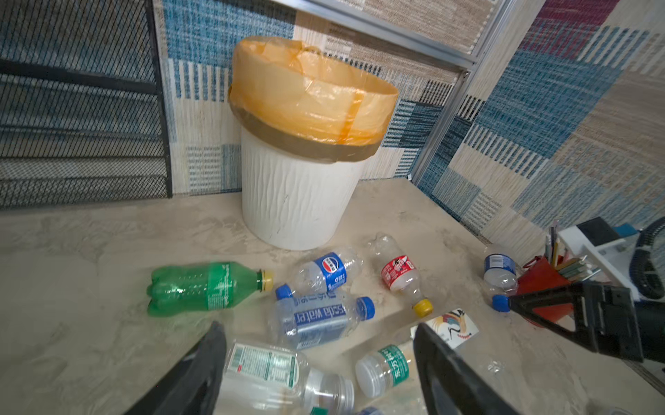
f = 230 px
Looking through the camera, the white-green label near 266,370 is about 10 inches away.
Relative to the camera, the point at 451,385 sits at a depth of 3 inches.
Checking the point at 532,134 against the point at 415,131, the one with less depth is the point at 532,134.
